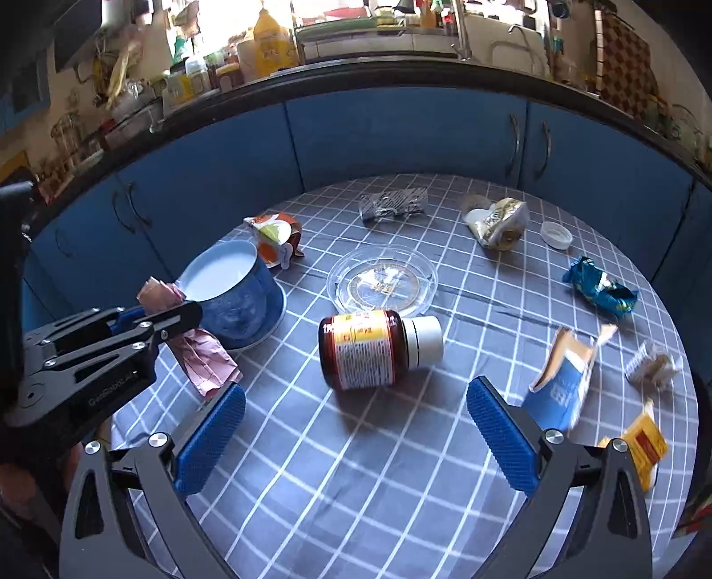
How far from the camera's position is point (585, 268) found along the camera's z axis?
17.5 cm

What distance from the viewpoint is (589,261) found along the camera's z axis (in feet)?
0.569

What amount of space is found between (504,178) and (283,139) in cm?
36.2

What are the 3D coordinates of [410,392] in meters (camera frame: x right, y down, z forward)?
(0.034, 0.055, 0.163)

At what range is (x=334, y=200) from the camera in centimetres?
34.2

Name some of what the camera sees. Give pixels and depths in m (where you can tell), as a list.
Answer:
- grey checked cloth [356, 468]: 0.134 m
- tin [236, 303]: 0.178 m
- blue foil wrapper [601, 290]
- clear plastic lid [383, 281]
- torn blue carton [561, 383]: 0.126 m
- silver wrapper [392, 203]: 0.274 m

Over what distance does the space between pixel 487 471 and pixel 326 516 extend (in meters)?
0.093

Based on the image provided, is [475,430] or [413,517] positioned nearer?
[413,517]

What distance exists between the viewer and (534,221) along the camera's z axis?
27.1 centimetres

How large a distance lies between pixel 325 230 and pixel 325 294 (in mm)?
97

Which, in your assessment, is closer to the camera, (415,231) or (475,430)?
(475,430)

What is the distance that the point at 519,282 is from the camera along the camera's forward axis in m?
0.210

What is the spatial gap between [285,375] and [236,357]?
0.047 meters

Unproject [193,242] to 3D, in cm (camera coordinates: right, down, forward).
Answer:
(-32.8, -12.2, 47.7)

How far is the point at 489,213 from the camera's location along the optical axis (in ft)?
0.830

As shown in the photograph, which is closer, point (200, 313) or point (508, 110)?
point (200, 313)

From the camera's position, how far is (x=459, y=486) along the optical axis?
0.388ft

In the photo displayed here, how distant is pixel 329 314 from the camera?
213 millimetres
